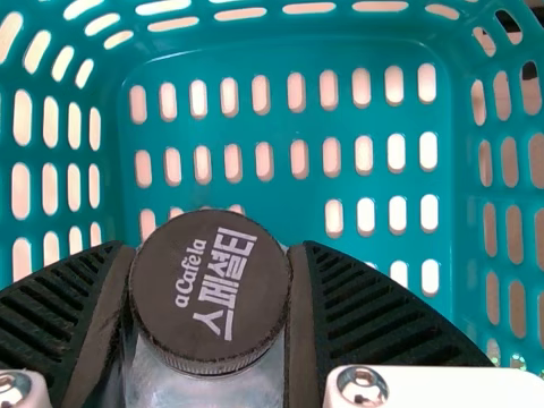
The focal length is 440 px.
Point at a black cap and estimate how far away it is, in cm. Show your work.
Position in the image: (211, 273)
Endpoints: (153, 233), (268, 348)
Span in the image = sqrt((268 - 153)**2 + (348 - 233)**2) = 163 px
Physical span ~ 3.9 cm
Depth = focal length * physical span / span in the image = 440 * 3.9 / 163 = 10.5 cm
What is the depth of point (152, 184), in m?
0.261
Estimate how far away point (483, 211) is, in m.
0.223
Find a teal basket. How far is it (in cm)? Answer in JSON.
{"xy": [372, 102], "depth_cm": 24.8}
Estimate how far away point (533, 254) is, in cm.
18.8
